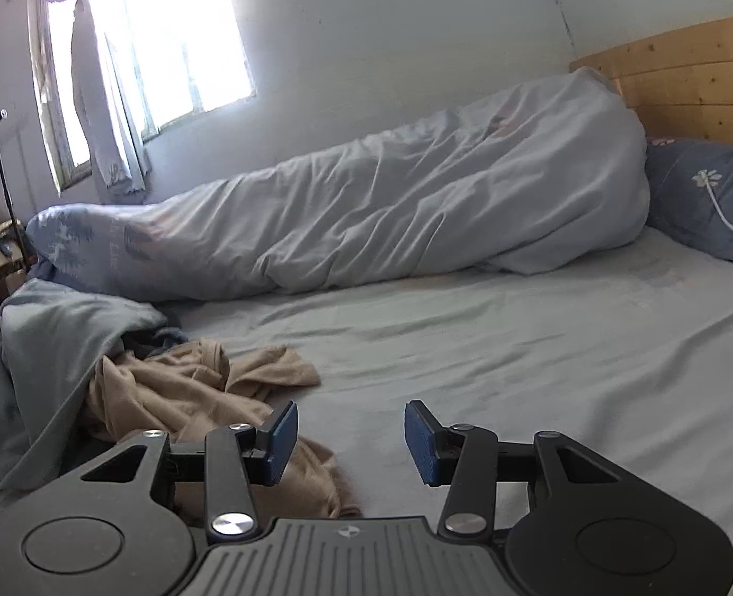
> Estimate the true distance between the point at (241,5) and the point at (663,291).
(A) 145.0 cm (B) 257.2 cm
(A)
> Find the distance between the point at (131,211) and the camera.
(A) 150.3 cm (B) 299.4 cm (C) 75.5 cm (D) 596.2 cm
(C)
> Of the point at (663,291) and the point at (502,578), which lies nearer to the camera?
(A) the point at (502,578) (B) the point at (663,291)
(A)
